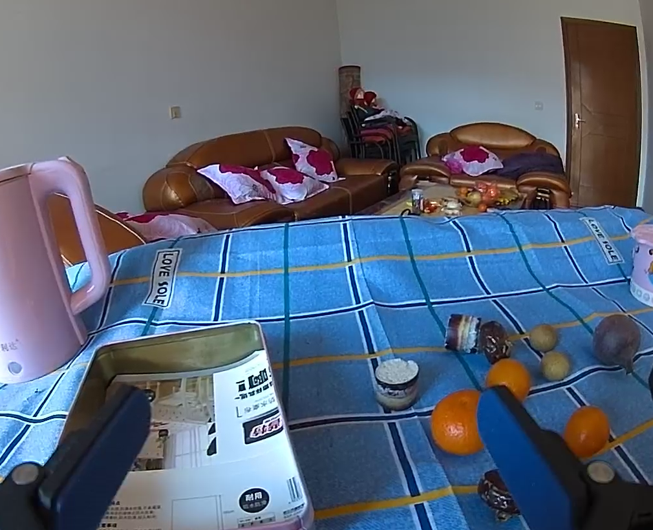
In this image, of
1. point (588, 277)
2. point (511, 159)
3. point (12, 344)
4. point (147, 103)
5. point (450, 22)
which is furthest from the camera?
point (450, 22)

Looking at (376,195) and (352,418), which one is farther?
(376,195)

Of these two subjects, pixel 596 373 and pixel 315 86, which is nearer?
pixel 596 373

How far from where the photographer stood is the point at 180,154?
8.534 feet

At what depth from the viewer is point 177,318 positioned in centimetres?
41.5

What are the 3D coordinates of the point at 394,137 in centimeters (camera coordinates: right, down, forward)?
(68.6, -128.1, 381.3)

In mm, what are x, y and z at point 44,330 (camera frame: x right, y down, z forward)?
(-289, 66, 327)

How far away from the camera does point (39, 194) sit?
0.315 meters

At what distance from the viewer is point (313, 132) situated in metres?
3.564

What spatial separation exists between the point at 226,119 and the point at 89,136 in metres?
1.218

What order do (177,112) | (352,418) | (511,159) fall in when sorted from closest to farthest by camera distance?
1. (352,418)
2. (177,112)
3. (511,159)

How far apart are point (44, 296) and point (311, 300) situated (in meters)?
0.291

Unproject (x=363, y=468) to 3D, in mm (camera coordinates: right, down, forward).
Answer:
(24, 128, 226)

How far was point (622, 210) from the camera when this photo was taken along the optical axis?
1.750ft

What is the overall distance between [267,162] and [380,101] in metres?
2.034

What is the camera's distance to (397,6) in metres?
3.778

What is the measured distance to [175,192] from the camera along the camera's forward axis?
7.558 ft

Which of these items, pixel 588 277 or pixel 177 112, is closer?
pixel 588 277

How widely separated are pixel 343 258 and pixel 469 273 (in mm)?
156

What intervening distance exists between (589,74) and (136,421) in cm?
459.7

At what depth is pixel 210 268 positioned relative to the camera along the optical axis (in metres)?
0.474

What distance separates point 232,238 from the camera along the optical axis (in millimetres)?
509

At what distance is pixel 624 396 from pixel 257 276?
1.334ft
